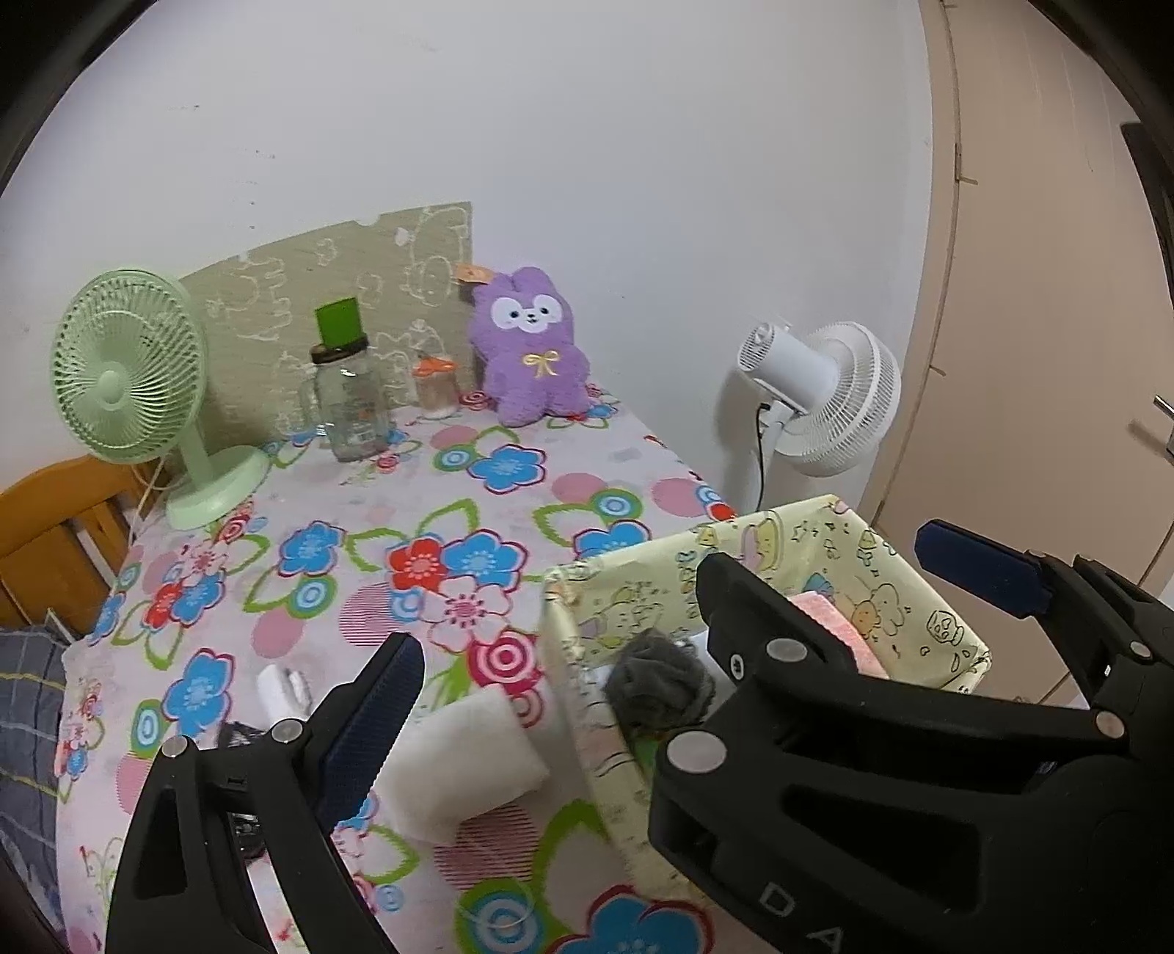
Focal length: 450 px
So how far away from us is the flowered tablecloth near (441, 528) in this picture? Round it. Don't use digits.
Thirty-nine centimetres.
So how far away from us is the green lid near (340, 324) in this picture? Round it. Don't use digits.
Forty centimetres.
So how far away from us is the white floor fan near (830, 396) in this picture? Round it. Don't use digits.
Sixty-four centimetres.
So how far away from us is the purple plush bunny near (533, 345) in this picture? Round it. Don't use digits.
Fifty-one centimetres.
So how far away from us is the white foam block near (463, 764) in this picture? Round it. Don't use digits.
Twenty centimetres.
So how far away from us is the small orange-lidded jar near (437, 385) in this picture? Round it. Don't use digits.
Fifty-three centimetres.
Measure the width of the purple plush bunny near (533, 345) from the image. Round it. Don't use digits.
Twelve centimetres.
